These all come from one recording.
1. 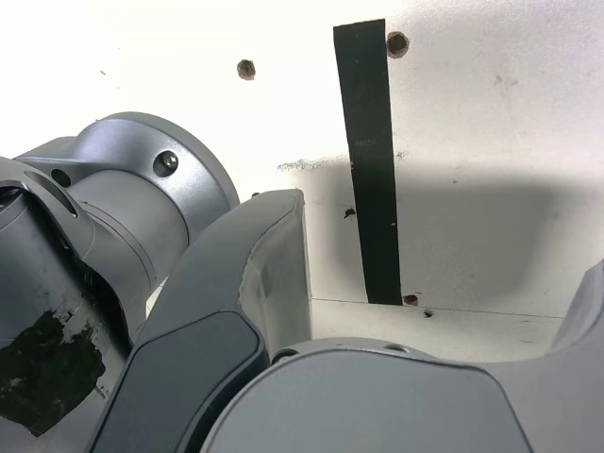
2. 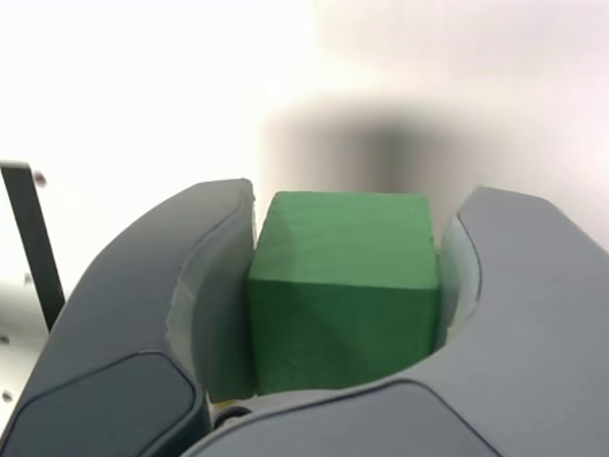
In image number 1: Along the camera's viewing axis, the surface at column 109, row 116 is 19 centimetres out.
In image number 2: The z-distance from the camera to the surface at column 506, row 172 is 27 centimetres.
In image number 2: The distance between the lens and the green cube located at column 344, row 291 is 10 centimetres.
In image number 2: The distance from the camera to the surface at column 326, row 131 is 27 centimetres.
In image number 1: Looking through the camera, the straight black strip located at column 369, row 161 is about 17 centimetres away.
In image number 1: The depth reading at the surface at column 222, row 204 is 20 centimetres.
